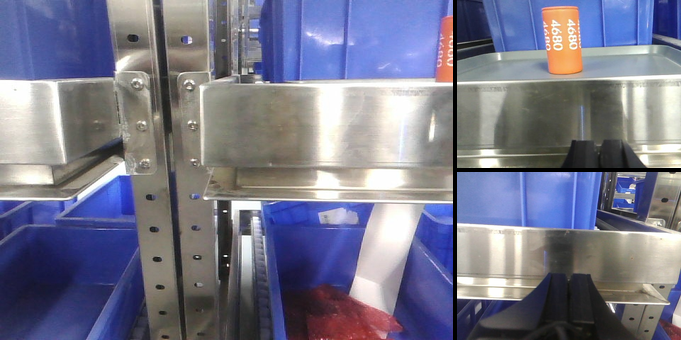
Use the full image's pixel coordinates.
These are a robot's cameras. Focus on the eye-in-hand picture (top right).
the orange capacitor at 564,40 vertical offset from gripper line, end-effector frame (centimetres; use signs: + is up): 3.7
lateral correction for the orange capacitor at 564,40: left
the orange capacitor at 564,40 forward distance from tips along the tool axis (centimetres): 18.5
